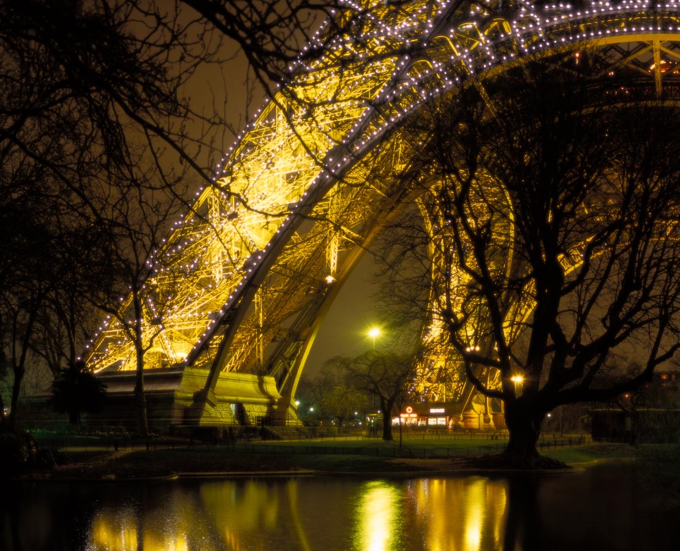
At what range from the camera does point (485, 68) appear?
94.7 feet

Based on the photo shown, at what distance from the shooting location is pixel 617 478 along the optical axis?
1933cm

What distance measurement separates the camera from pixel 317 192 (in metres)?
30.7

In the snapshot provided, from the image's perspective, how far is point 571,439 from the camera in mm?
39656

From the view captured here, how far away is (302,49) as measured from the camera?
6535 millimetres

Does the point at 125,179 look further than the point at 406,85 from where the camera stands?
No

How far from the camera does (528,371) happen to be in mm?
19969

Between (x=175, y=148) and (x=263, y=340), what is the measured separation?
114ft

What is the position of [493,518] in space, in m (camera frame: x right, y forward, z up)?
(2.32, 12.43, -3.67)

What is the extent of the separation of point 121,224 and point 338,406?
65678 millimetres

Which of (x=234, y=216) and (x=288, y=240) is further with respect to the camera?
(x=288, y=240)

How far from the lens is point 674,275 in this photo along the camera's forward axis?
21453 mm

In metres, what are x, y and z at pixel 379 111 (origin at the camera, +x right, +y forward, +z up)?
(0.33, 6.91, 1.38)

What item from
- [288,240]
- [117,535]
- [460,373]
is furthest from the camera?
[460,373]

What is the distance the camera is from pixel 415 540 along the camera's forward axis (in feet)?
34.4

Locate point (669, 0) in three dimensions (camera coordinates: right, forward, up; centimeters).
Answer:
(1201, 2994, 1000)

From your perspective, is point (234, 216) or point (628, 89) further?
point (628, 89)

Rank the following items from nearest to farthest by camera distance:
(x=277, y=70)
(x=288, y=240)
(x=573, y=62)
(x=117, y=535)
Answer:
(x=277, y=70) → (x=117, y=535) → (x=573, y=62) → (x=288, y=240)

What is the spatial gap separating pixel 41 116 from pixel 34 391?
6024 centimetres

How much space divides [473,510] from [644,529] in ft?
9.32

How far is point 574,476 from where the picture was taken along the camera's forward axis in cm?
2000

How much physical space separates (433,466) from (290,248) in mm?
17767

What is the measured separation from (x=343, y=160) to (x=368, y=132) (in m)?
2.23
